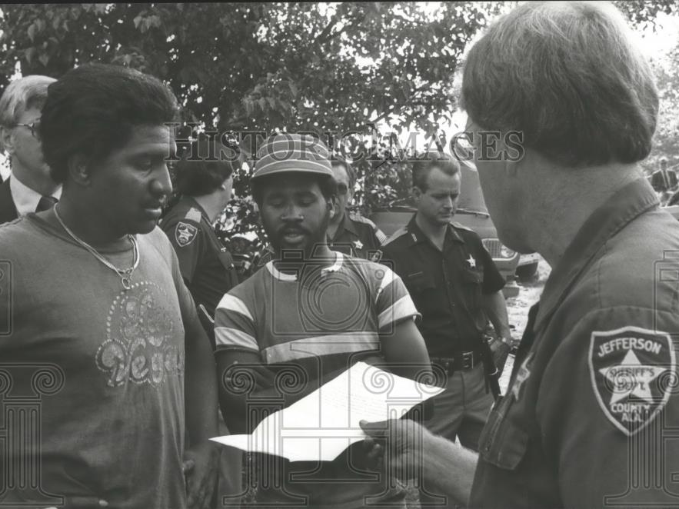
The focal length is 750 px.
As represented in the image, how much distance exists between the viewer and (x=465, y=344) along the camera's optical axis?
4349 mm

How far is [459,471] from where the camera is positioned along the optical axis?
1.79m

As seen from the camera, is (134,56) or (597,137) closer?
(597,137)

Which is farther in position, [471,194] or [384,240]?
[471,194]

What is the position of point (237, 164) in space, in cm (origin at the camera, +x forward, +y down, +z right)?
(526, -63, -71)

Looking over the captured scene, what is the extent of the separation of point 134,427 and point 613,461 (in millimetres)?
1322

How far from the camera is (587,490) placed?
4.04 feet

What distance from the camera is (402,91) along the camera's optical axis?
5.75 m

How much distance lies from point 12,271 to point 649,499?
1520mm

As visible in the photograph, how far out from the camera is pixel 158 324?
2.22 metres

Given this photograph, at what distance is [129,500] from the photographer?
6.82 feet

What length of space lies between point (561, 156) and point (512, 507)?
2.23 feet

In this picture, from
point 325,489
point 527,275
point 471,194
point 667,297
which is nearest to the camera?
point 667,297

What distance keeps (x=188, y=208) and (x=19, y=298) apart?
7.26 feet

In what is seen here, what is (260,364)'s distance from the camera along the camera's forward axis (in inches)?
102

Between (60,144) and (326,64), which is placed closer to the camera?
(60,144)

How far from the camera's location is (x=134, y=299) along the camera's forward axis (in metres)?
2.14

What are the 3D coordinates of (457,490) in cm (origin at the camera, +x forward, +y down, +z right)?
(176, 55, 27)

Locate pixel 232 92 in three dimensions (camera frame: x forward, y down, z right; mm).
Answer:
(5354, -1151, -760)

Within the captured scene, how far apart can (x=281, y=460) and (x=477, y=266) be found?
233 cm

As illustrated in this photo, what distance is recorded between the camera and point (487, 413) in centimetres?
433

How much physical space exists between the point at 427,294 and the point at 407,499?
1631 millimetres

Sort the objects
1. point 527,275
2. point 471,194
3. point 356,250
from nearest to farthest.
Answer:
point 356,250 → point 471,194 → point 527,275
